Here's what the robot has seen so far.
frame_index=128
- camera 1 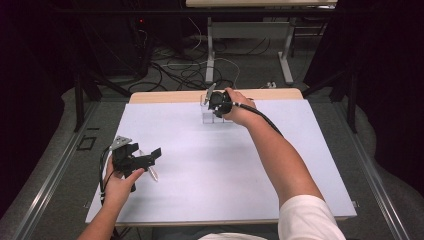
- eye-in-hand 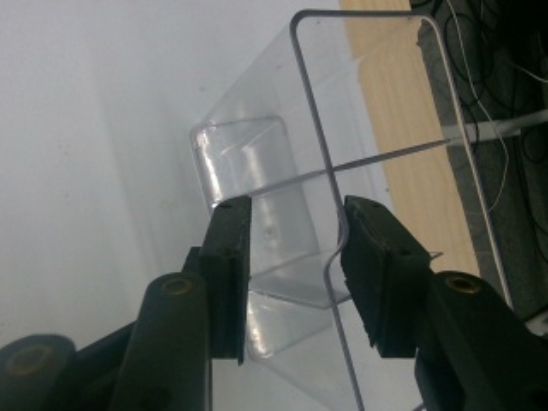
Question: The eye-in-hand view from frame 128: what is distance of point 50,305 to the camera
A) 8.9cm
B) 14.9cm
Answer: B)

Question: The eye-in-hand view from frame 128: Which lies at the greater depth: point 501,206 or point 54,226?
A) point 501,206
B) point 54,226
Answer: A)

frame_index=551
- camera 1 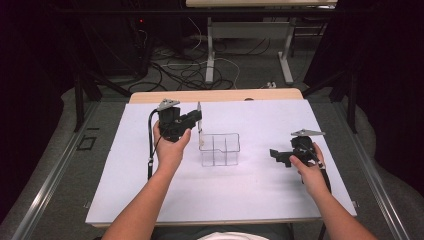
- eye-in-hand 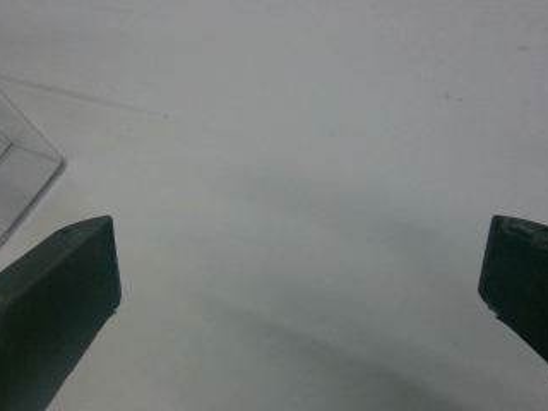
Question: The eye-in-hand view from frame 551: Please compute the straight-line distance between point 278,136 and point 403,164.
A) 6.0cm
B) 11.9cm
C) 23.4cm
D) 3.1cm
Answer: A)

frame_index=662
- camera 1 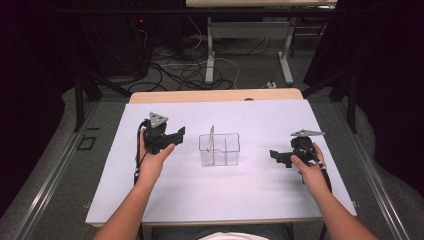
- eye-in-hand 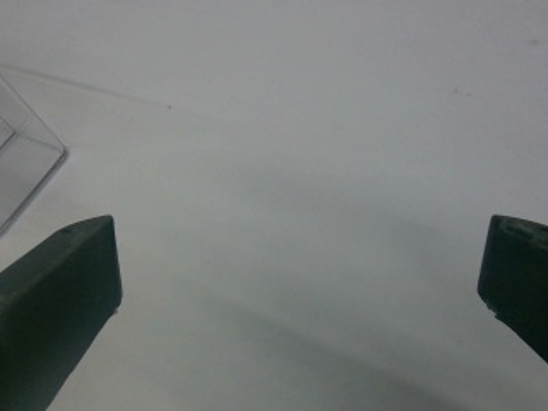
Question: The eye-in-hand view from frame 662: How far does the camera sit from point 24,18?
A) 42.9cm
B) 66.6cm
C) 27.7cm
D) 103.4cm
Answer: C)

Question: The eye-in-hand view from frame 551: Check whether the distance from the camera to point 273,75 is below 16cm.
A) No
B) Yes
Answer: A)

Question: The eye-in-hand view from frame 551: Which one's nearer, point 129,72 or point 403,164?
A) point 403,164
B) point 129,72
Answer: A)

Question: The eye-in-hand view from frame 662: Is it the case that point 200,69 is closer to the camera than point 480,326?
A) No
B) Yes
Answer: A)

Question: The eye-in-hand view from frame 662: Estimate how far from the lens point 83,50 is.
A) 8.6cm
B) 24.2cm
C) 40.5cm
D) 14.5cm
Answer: B)

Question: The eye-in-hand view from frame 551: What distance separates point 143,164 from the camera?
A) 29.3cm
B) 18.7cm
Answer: B)

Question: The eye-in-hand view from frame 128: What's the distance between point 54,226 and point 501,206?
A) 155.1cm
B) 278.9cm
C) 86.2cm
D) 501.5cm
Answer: A)

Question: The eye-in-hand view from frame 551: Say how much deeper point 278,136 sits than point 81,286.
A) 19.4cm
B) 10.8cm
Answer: B)

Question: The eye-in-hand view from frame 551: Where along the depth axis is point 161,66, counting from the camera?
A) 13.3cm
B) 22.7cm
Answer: B)

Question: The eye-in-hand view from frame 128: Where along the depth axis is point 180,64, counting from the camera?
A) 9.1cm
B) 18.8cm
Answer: B)

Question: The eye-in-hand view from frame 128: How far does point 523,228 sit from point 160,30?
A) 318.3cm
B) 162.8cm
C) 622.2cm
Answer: B)

